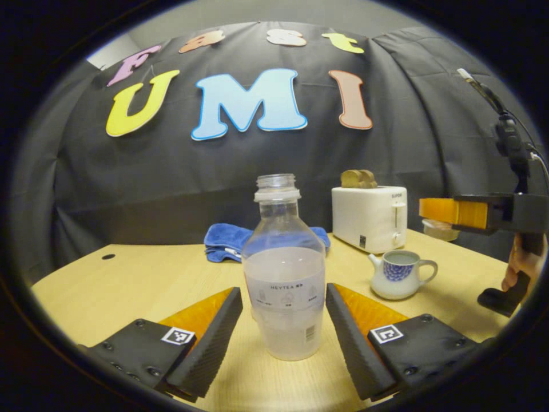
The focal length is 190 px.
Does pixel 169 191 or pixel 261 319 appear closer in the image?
pixel 261 319

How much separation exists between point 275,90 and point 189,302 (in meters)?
0.709

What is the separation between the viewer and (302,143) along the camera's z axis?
1.763 ft

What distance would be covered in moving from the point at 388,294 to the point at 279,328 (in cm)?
19.3

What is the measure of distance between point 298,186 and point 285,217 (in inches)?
17.48

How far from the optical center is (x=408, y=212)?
1.823ft

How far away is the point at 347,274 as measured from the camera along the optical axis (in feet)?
1.022

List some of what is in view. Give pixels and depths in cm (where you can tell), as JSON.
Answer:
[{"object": "open teapot", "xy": [400, 274], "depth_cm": 20.0}, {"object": "uncapped water bottle", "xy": [284, 269]}]

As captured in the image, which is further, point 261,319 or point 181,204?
point 181,204

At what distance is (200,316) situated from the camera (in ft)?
0.294

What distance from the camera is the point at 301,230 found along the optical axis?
0.122 m

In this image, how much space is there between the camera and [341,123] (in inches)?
20.69

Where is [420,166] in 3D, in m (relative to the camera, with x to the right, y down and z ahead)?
(0.568, -0.179, 0.528)

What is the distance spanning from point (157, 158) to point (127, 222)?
33.1 cm

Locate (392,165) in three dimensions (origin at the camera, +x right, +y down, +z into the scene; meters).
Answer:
(0.420, -0.167, 0.539)

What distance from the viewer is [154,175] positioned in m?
0.544

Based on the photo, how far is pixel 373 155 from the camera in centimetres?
53.8
